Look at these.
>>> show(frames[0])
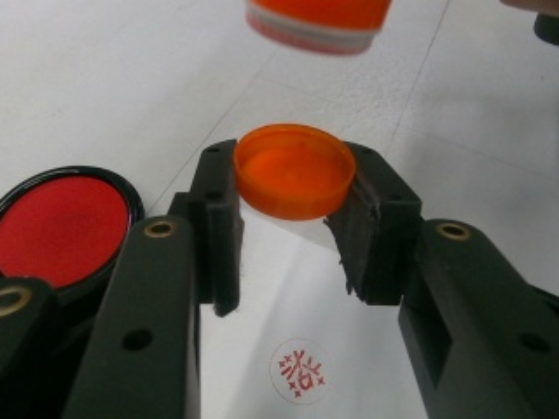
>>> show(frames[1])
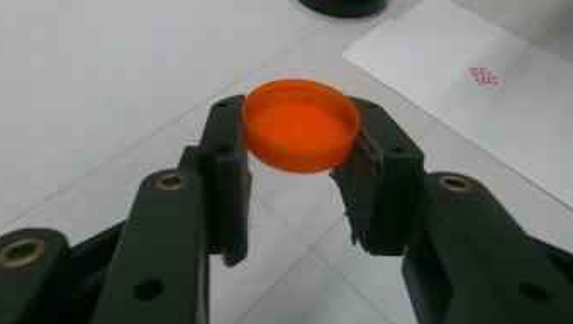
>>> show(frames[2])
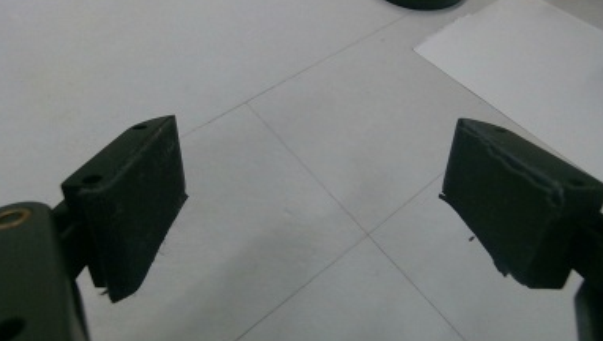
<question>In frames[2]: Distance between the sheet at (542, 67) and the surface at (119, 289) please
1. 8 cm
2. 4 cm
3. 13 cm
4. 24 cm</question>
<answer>4. 24 cm</answer>
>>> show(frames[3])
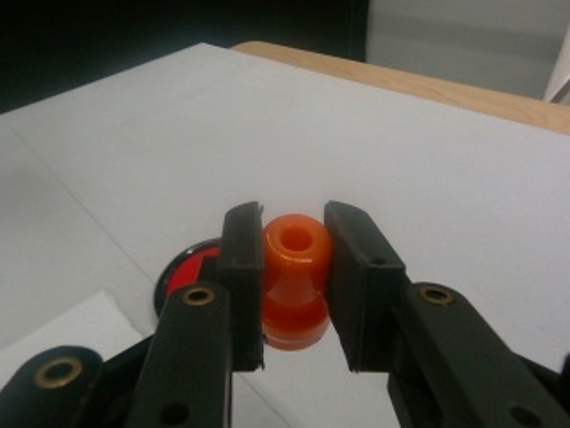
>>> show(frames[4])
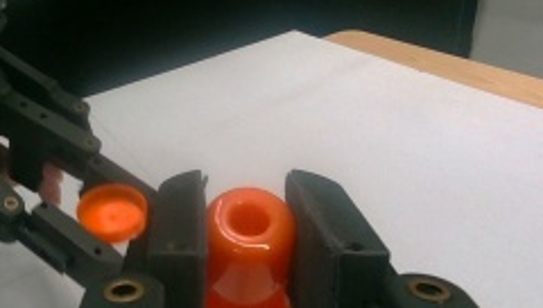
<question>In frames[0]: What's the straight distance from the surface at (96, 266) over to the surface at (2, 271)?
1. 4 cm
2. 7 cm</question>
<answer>1. 4 cm</answer>
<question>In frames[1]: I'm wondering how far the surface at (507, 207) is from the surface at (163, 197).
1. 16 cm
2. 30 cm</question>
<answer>1. 16 cm</answer>
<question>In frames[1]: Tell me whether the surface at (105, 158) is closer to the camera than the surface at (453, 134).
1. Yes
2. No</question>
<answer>1. Yes</answer>
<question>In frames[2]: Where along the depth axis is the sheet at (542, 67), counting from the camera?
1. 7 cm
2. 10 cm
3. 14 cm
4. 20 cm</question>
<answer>4. 20 cm</answer>
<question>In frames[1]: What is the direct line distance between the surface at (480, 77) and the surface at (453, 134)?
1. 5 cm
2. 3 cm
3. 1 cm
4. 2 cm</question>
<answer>1. 5 cm</answer>
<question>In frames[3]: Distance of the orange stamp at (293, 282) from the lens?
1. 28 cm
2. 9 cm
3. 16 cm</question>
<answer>2. 9 cm</answer>
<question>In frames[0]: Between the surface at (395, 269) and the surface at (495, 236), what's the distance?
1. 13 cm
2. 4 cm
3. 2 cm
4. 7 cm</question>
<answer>1. 13 cm</answer>
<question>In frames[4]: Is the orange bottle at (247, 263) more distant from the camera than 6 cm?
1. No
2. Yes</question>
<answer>2. Yes</answer>
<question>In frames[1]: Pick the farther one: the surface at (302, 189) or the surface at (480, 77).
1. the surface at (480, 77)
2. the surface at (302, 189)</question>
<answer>1. the surface at (480, 77)</answer>
